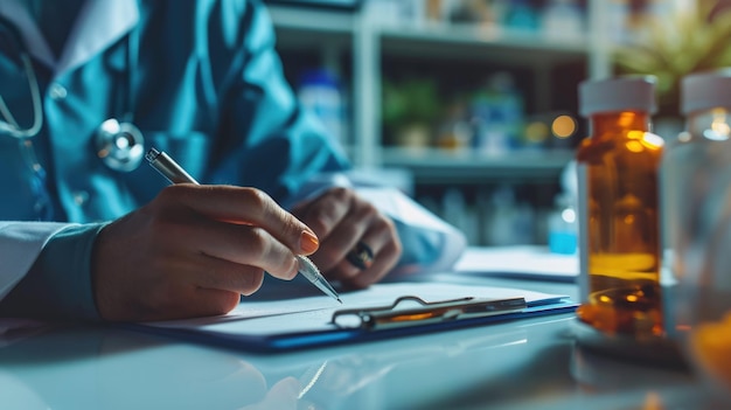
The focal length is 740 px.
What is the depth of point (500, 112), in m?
2.529
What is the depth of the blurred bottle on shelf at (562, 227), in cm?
119.7
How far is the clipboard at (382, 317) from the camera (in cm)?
51.2
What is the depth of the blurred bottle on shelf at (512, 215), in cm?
257.4
